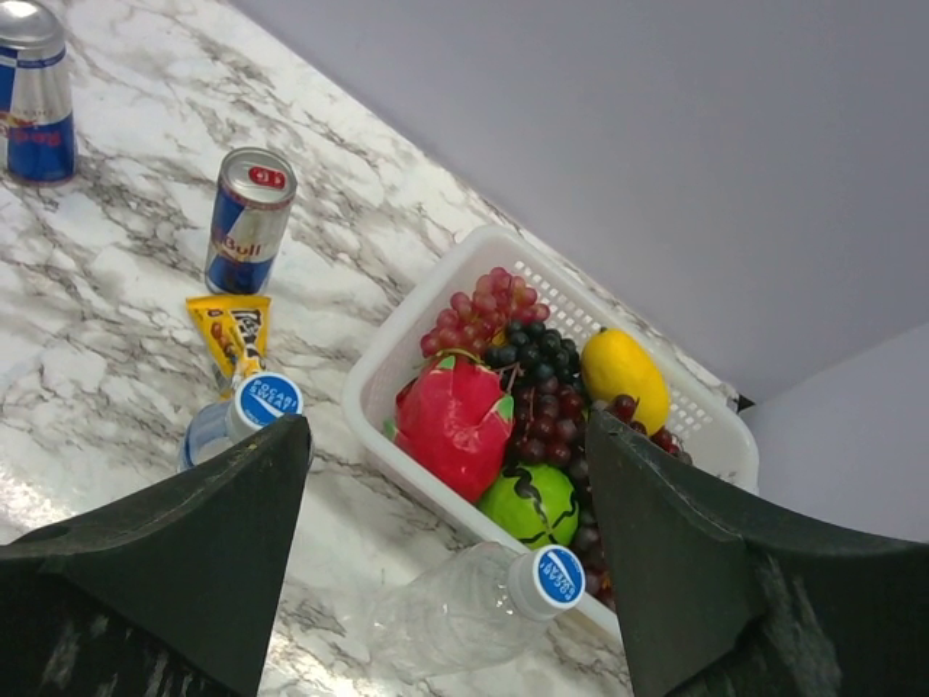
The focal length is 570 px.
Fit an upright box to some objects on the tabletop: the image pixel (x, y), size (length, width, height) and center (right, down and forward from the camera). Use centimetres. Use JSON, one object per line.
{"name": "clear plastic bottle", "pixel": [486, 604], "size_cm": [5.3, 4.4, 21.2], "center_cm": [-1.3, 16.1, 33.7]}
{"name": "blue silver drink can", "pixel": [256, 186], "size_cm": [5.0, 4.9, 13.3], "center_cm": [-17.3, -8.6, 44.8]}

